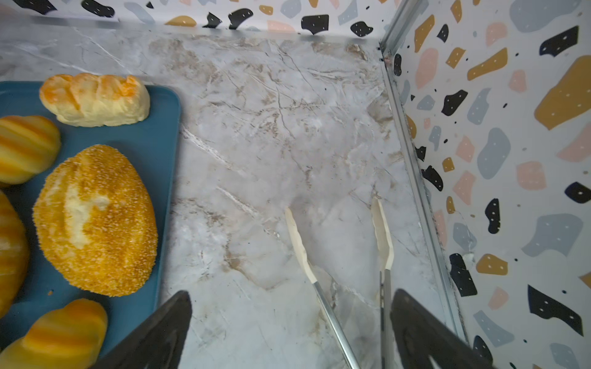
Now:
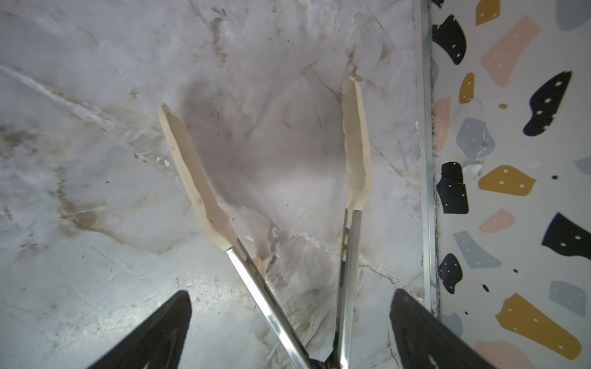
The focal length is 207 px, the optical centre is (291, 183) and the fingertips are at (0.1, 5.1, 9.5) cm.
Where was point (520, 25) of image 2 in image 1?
[465, 174]
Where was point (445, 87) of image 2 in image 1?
[437, 203]
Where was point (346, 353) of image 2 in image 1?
out of view
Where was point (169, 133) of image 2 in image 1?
[290, 217]
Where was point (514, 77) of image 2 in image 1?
[473, 199]
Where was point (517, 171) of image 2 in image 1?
[495, 257]
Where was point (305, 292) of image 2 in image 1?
[356, 338]
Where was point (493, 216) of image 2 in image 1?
[494, 294]
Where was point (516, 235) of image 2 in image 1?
[513, 308]
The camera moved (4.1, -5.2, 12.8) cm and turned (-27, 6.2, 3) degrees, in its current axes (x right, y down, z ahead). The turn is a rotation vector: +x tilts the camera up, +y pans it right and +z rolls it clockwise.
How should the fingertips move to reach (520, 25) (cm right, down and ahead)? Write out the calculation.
Match in image 1: (465, 174)
Lens distortion: small
With the camera's turn undone = (465, 174) rotated by (27, -6.2, -3) degrees = (449, 62)
Shift in x = 449 − 520 = -71 px
Pixels from centre = 449 − 291 = 158 px
Depth = (focal length × move right − pixels from centre × move ahead) / shift = (207 × 4.1 − 158 × 12.8) / (-71) = (848.7 − 2022.4) / (-71) = -1173.7 / (-71) = 16.5 cm
Right of the camera ≈ 18.3 cm
Down from the camera ≈ -11.7 cm
From the fingertips = (right, down, depth) − fingertips = (18.3, -11.7, 16.5) − (0.1, 5.1, 9.5) = (18.2, -16.8, 7.0) cm
Between the fingers? no
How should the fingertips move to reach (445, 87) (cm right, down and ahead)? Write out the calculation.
Match in image 1: (437, 203)
Lens distortion: small
With the camera's turn undone = (437, 203) rotated by (27, -6.2, -3) degrees = (413, 96)
Shift in x = 413 − 445 = -32 px
Pixels from centre = 413 − 291 = 122 px
Depth = (focal length × move right − pixels from centre × move ahead) / shift = (207 × 4.1 − 122 × 12.8) / (-32) = (848.7 − 1561.6) / (-32) = -712.9 / (-32) = 22.3 cm
Right of the camera ≈ 16.7 cm
Down from the camera ≈ -9.7 cm
From the fingertips = (right, down, depth) − fingertips = (16.7, -9.7, 22.3) − (0.1, 5.1, 9.5) = (16.6, -14.8, 12.8) cm
Between the fingers? no
